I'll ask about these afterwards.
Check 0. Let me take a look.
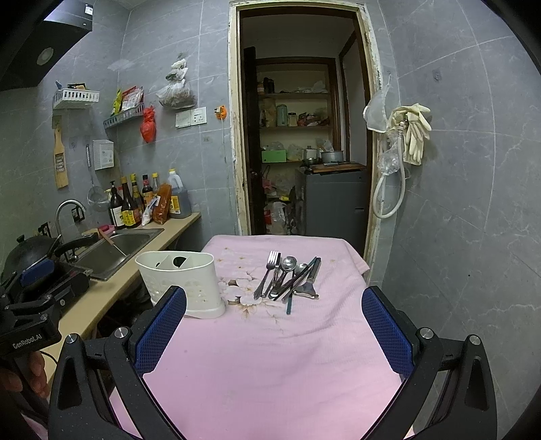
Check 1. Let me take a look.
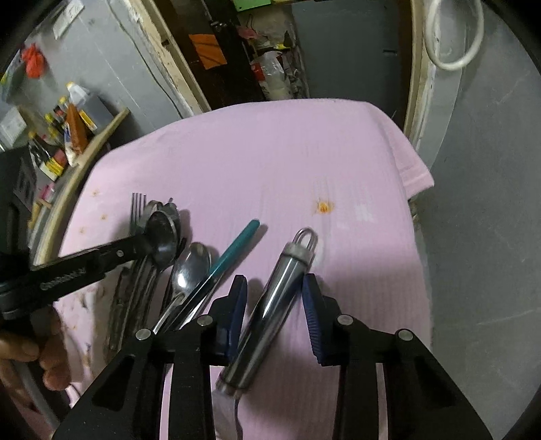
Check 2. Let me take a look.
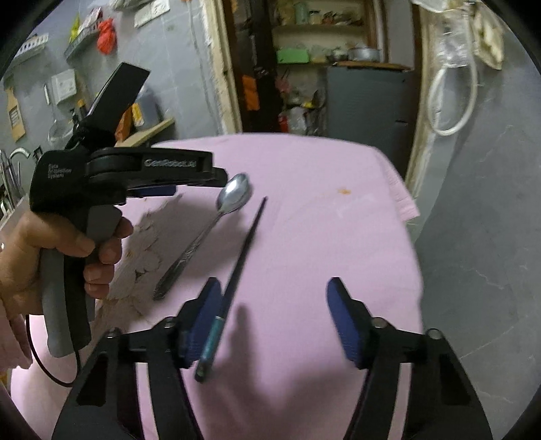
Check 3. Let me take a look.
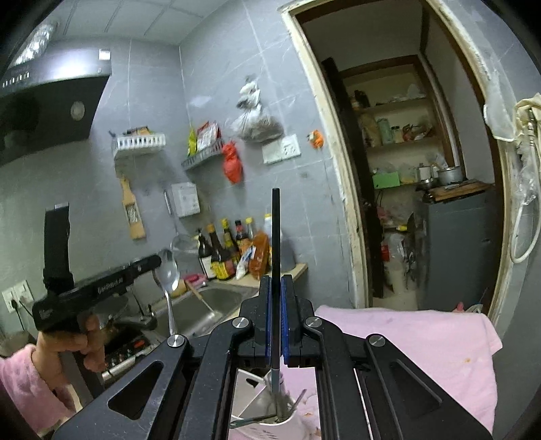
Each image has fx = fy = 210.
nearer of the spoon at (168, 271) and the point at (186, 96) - The spoon at (168, 271)
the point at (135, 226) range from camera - 0.775 m
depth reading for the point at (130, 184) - 0.764 m
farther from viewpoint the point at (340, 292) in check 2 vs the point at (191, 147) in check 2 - The point at (191, 147) in check 2
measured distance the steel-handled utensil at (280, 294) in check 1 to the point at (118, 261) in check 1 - 0.110 m
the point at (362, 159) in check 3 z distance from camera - 1.423 m
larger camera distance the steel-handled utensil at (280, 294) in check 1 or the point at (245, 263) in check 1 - The point at (245, 263) in check 1
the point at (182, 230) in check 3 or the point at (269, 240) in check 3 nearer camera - The point at (269, 240) in check 3
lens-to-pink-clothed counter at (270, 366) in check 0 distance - 0.285 m
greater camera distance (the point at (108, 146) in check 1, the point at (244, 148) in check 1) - The point at (108, 146) in check 1
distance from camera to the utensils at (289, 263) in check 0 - 0.549 m
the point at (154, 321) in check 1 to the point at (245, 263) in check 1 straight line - 0.088 m
